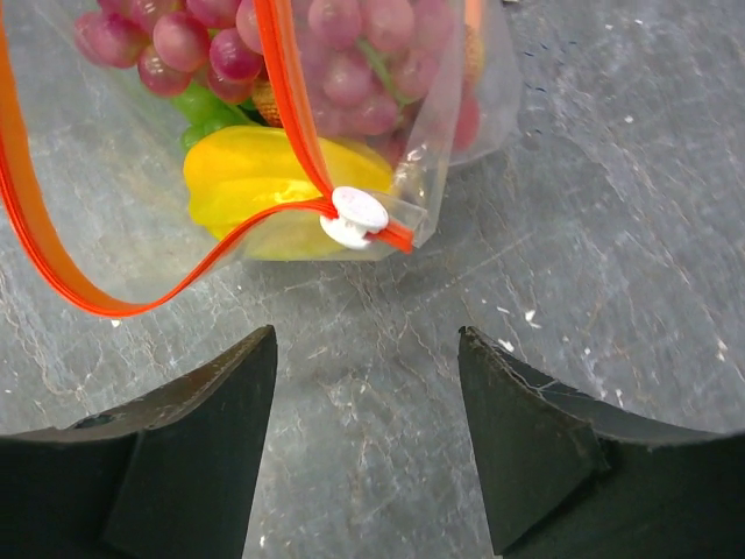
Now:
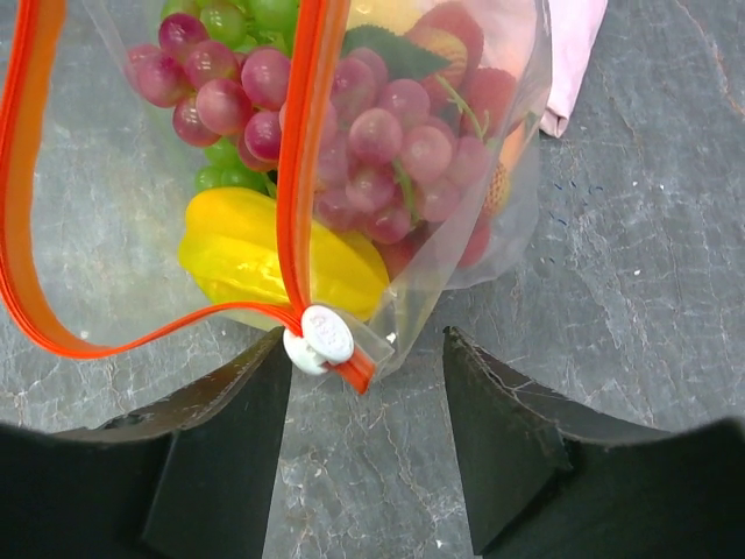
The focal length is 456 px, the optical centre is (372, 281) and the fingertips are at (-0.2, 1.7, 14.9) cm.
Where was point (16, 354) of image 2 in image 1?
[63, 356]
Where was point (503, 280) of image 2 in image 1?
[494, 164]
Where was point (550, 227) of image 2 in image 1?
[529, 98]
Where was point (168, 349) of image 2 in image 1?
[194, 316]
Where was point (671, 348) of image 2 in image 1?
[678, 186]
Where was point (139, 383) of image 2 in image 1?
[177, 353]
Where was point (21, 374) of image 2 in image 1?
[73, 372]
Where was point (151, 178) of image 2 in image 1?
[127, 163]
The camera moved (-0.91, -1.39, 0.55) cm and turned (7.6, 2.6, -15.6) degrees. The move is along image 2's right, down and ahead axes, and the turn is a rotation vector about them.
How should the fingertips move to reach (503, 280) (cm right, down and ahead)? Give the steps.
In image 1: (494, 164)
Lens distortion: small
Corrected for the turn = (494, 164) rotated by (-7.6, -2.6, 15.6) degrees = (488, 260)
Parallax in y = 260 - 280 = -20 px
Pixels from centre = 260 - 281 = -21 px
Depth = (focal length * move down - pixels from centre * move ahead) / parallax = (456 * (-1.39) - (-21) * 0.55) / (-20) = (-633.84 - (-11.55)) / (-20) = -622.29 / (-20) = 31.1 cm
Right of the camera = (x - centre x) * depth / focal length = (503 - 372) * 31.1 / 456 = 8.9 cm
Down from the camera = (y - centre y) * depth / focal length = (280 - 281) * 31.1 / 456 = -0.1 cm
Offset = (right, down, depth) - fingertips = (8.9, -0.1, 31.1) - (-0.2, 1.7, 14.9) = (9.1, -1.8, 16.2) cm
Would the fingertips close on that exact spot? no
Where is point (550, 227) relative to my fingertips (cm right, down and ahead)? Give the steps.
In image 1: (529, 98)
Lens distortion: small, but the point shifts too little to triangulate reliably
Estimated depth: about 31.9 cm
Right of the camera = (x - centre x) * depth / focal length = (550 - 372) * 31.9 / 456 = 12.5 cm
Down from the camera = (y - centre y) * depth / focal length = (227 - 281) * 31.9 / 456 = -3.8 cm
Offset = (right, down, depth) - fingertips = (12.5, -3.8, 31.9) - (-0.2, 1.7, 14.9) = (12.7, -5.5, 17.0) cm
Would the fingertips close on that exact spot? no
